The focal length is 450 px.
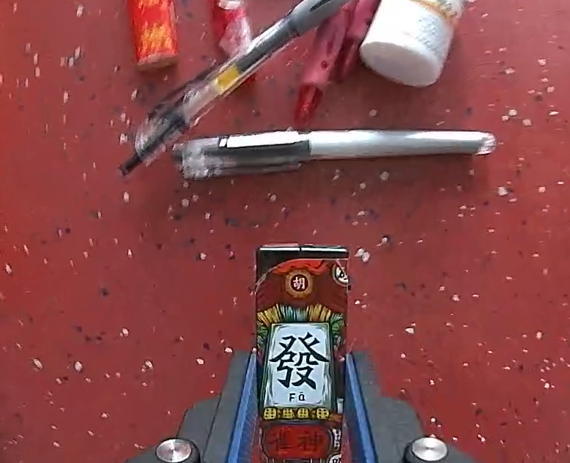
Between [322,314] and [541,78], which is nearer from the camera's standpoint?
[322,314]

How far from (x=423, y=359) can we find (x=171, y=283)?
0.110 meters

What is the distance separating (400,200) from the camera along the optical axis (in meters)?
0.181

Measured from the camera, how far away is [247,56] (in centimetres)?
16.1

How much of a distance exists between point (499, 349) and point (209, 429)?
0.146m

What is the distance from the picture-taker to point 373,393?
0.322 feet

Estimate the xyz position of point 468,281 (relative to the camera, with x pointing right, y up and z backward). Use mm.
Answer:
(78, -21, -181)

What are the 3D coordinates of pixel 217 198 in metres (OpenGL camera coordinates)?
(-0.027, 0.013, -0.179)

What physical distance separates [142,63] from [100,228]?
71 mm

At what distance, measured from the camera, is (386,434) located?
0.272ft

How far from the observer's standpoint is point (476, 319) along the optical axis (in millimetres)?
181

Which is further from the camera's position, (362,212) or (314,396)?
(362,212)

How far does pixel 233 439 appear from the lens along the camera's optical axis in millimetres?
83

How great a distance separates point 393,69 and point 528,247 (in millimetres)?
98

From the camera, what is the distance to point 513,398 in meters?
0.180

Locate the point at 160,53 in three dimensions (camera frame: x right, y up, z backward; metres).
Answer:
(-0.051, 0.073, -0.171)

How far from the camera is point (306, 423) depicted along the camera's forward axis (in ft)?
0.371

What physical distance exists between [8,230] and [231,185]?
104 millimetres

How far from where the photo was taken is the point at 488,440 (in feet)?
0.589

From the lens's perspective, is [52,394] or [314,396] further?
[52,394]
